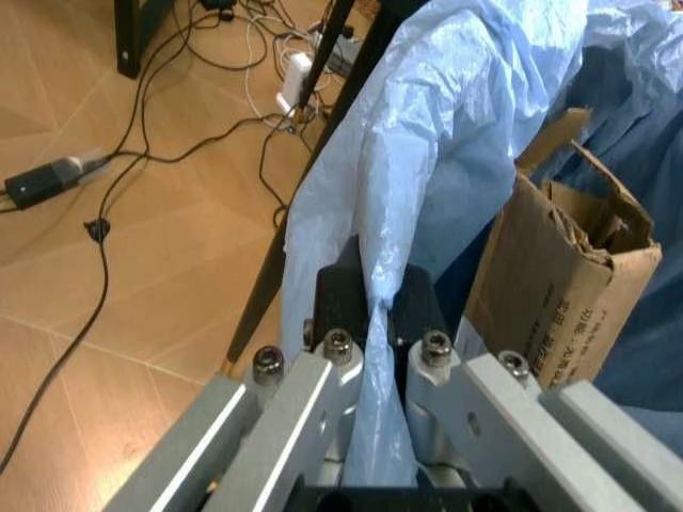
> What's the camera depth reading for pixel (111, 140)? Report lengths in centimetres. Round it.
About 96 centimetres
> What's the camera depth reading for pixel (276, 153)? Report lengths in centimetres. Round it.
About 120 centimetres
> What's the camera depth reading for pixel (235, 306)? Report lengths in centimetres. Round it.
About 90 centimetres
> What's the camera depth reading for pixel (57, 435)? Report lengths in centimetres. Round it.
About 64 centimetres
